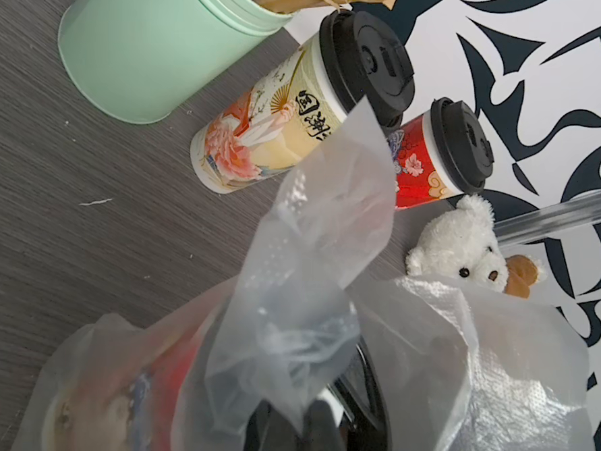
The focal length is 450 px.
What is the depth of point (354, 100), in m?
0.285
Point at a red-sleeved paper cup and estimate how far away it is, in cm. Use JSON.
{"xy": [440, 148], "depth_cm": 38.5}
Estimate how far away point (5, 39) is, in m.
0.301
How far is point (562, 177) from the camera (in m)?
0.792
